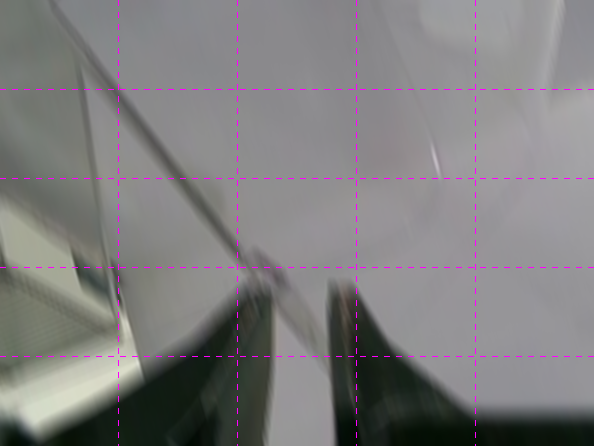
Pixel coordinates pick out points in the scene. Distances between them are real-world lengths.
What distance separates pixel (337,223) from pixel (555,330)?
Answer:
Taking depth into account, pixel (337,223) and pixel (555,330) are 27.0 cm apart.
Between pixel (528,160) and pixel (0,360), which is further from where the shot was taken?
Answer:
Of pixel (0,360) and pixel (528,160), the one farther from the camera is pixel (528,160).
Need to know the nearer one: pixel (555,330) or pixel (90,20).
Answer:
Of pixel (555,330) and pixel (90,20), the camera is closer to pixel (90,20).
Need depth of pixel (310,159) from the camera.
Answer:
The distance between the lens and pixel (310,159) is 73.5 cm.
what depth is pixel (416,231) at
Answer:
Measured from the camera, pixel (416,231) is 82.8 cm away.
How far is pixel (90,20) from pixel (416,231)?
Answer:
The Euclidean distance from pixel (90,20) to pixel (416,231) measures 51.1 cm.
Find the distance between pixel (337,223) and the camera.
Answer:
The image puts pixel (337,223) at a depth of 83.4 cm.
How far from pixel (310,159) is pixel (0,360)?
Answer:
Measured in 3D, the distance from pixel (0,360) to pixel (310,159) is 47.0 cm.
